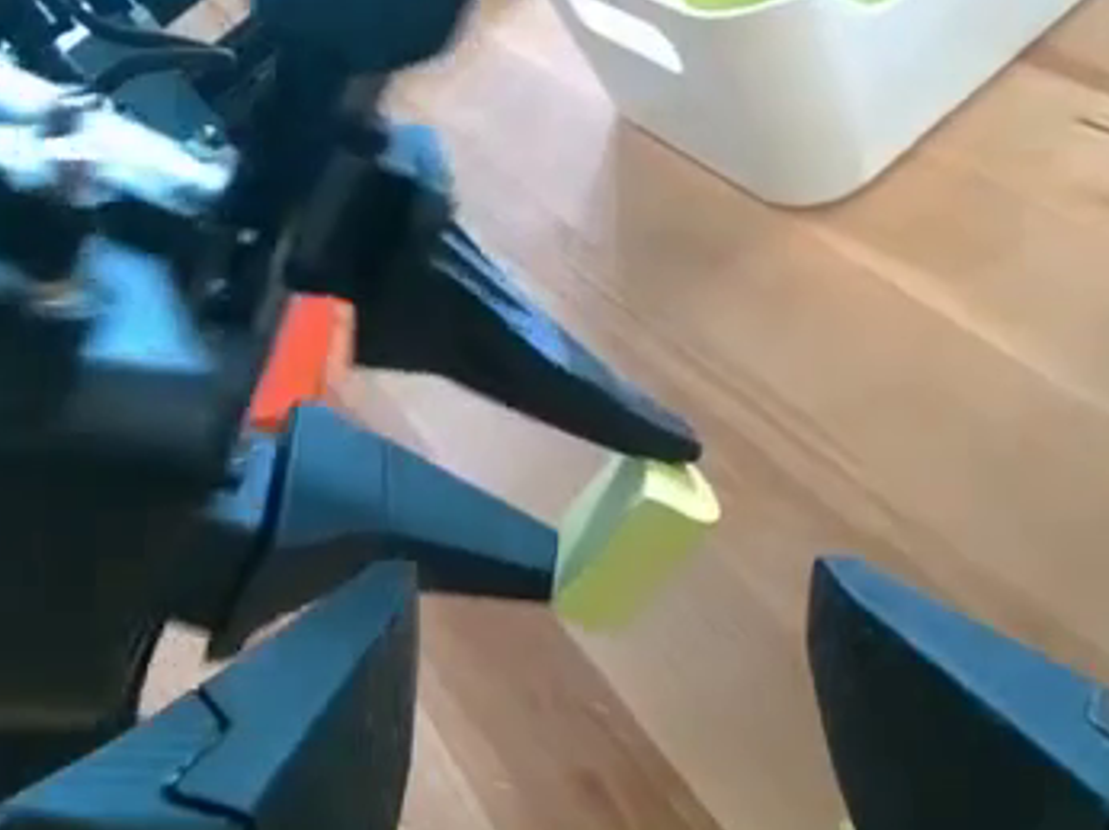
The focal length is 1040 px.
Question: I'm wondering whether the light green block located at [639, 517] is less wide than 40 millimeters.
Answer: Yes

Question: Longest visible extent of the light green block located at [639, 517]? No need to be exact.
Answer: 36 millimeters

